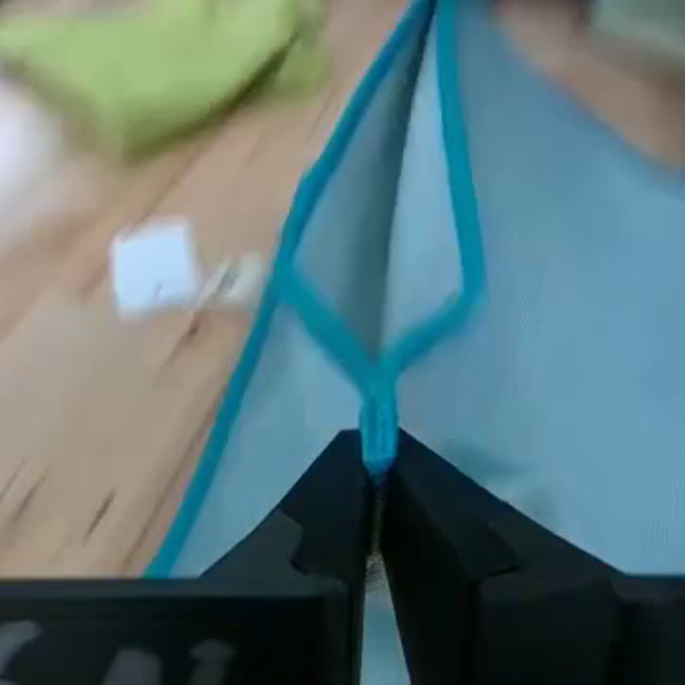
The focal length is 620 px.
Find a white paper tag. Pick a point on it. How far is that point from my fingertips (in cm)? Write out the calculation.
Where the fingertips would meet: at (367, 456), depth ≈ 11.0 cm
White paper tag: at (155, 265), depth ≈ 26.6 cm
Forward = object depth − fingertip depth = 26.6 − 11.0 = 15.6 cm
Right of the fingertips ≈ -7.7 cm
Down from the fingertips ≈ -5.5 cm
Total distance = √(forward² + right² + down²) = √(15.6² + (-7.7)² + (-5.5)²) = 18.2 cm
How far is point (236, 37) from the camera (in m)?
0.340
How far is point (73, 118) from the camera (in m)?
0.347
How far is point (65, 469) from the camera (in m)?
0.209
